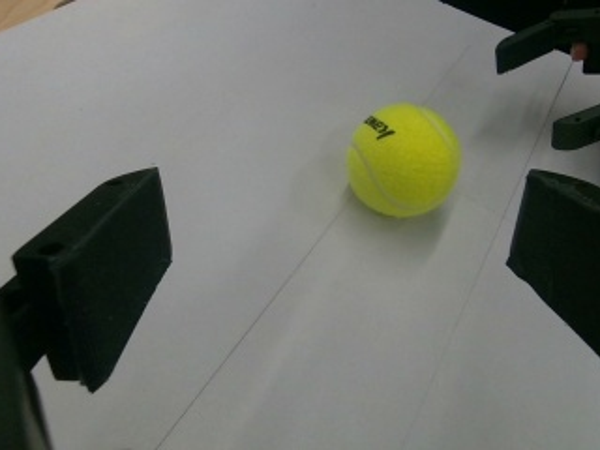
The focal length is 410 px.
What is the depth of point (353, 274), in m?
0.235
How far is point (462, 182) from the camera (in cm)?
29.3
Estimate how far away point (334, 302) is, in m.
0.223
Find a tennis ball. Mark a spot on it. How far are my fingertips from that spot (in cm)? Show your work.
Where the fingertips would meet: pixel (333, 207), depth ~ 10.8 cm
Tennis ball: pixel (404, 150), depth ~ 21.5 cm
Forward = object depth - fingertip depth = 21.5 - 10.8 = 10.7 cm
Right of the fingertips ~ 4.2 cm
Down from the fingertips ~ -3.5 cm
Total distance = sqrt(forward**2 + right**2 + down**2) = sqrt(10.7**2 + 4.2**2 + (-3.5)**2) = 12.0 cm
